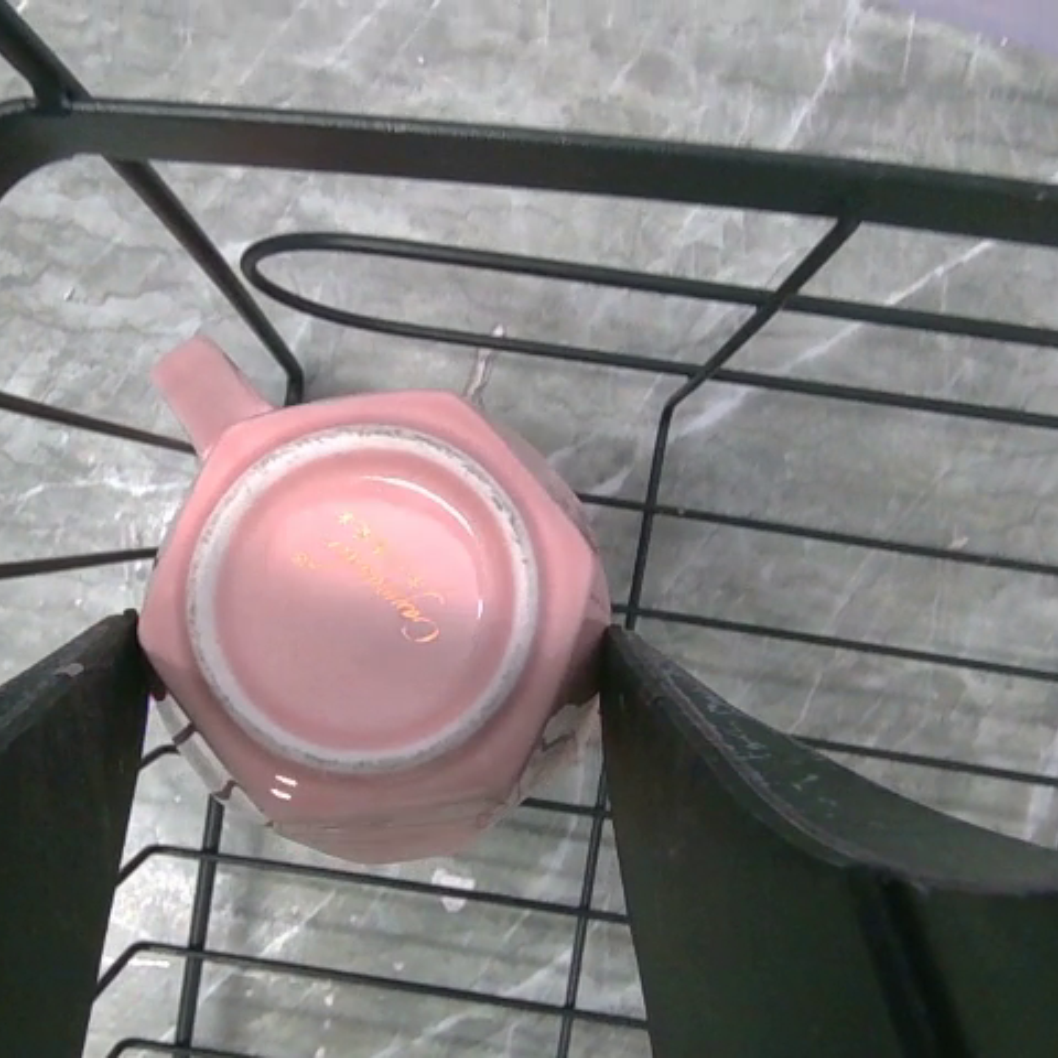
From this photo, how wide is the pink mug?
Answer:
63 millimeters
